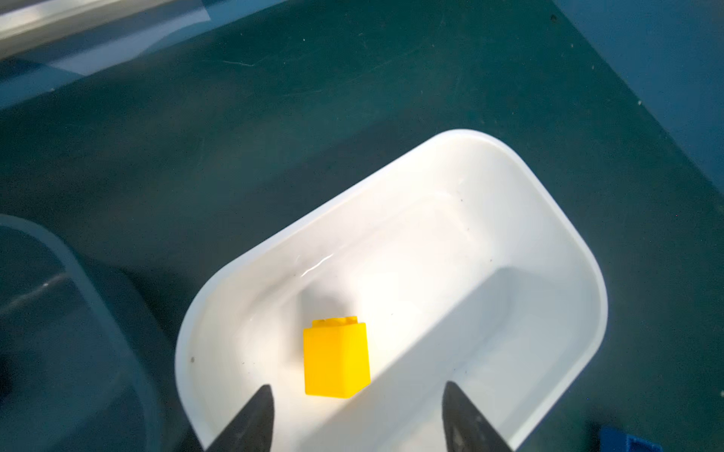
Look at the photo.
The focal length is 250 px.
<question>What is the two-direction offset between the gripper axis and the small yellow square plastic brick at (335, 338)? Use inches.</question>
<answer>left by 0.4 in, down by 1.1 in</answer>
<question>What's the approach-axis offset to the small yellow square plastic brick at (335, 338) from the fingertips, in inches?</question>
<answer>2.1 in</answer>
